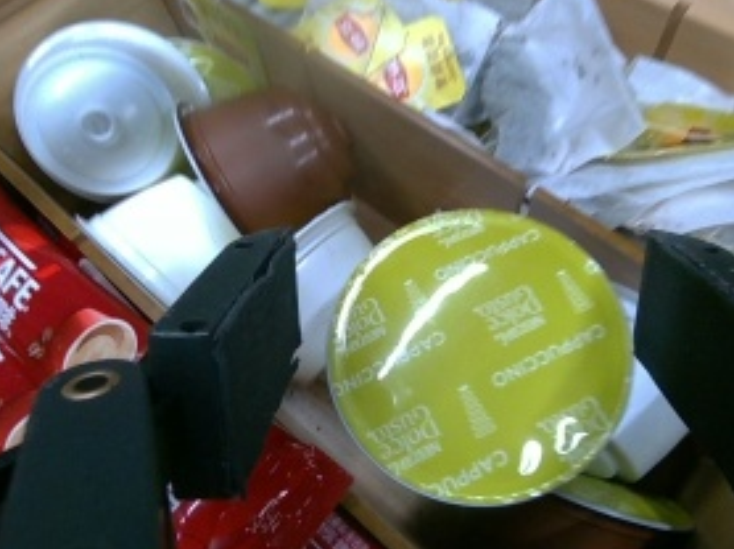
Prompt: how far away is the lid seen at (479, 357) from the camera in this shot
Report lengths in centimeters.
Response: Approximately 8.3 centimeters.

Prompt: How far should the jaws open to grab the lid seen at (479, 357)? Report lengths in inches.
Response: Approximately 1.8 inches.

